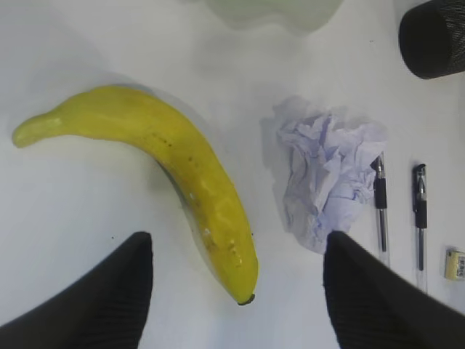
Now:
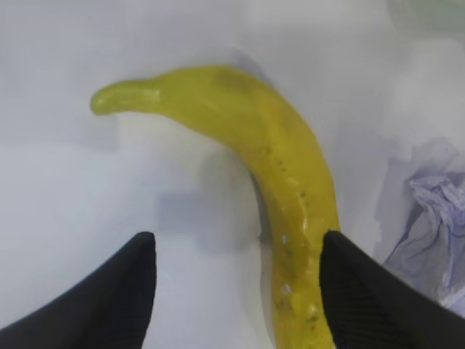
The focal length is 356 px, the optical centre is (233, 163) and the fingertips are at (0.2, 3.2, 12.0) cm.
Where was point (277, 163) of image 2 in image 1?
[163, 141]
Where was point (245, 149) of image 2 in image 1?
[137, 138]
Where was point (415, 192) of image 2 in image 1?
[282, 138]
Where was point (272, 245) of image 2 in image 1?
[188, 205]
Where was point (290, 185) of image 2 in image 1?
[179, 155]
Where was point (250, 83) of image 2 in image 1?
[126, 92]
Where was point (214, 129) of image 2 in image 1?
[110, 131]
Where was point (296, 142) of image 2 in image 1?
[171, 124]
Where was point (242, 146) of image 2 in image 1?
[133, 137]
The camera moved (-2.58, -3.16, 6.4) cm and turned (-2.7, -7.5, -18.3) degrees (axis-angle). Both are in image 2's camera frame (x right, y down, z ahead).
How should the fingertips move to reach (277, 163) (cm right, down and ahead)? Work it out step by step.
Same point in image 1: (163, 141)
Lens distortion: small
With the camera's turn undone = (163, 141) rotated by (2.7, 7.5, 18.3) degrees = (222, 111)
Disparity in x = 222 - 277 = -55 px
Pixels from centre = 222 - 233 = -11 px
Depth = (focal length · move right - pixels from centre · move ahead) / disparity = (356 · (-2.58) - (-11) · 6.4) / (-55) = (-918.48 - (-70.4)) / (-55) = -848.08 / (-55) = 15.4 cm
Right of the camera = (x - centre x) · depth / focal length = (277 - 233) · 15.4 / 356 = 1.9 cm
Down from the camera = (y - centre y) · depth / focal length = (163 - 163) · 15.4 / 356 = 0.0 cm
From the fingertips = (right, down, depth) - fingertips = (1.9, 0.0, 15.4) - (0.2, 3.2, 12.0) = (1.7, -3.2, 3.4) cm
If I closed now, would that point be between the fingertips? no
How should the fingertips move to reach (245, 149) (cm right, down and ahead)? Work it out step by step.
Same point in image 1: (137, 138)
Lens distortion: small
With the camera's turn undone = (137, 138) rotated by (2.7, 7.5, 18.3) degrees = (199, 101)
Disparity in y = 101 - 149 = -48 px
Pixels from centre = 101 - 163 = -62 px
Depth = (focal length · move down - pixels from centre · move ahead) / disparity = (356 · (-3.16) - (-62) · 6.4) / (-48) = (-1124.96 - (-396.8)) / (-48) = -728.16 / (-48) = 15.2 cm
Right of the camera = (x - centre x) · depth / focal length = (245 - 233) · 15.2 / 356 = 0.5 cm
Down from the camera = (y - centre y) · depth / focal length = (149 - 163) · 15.2 / 356 = -0.6 cm
From the fingertips = (right, down, depth) - fingertips = (0.5, -0.6, 15.2) - (0.2, 3.2, 12.0) = (0.3, -3.8, 3.2) cm
If I closed now, would that point be between the fingertips? no
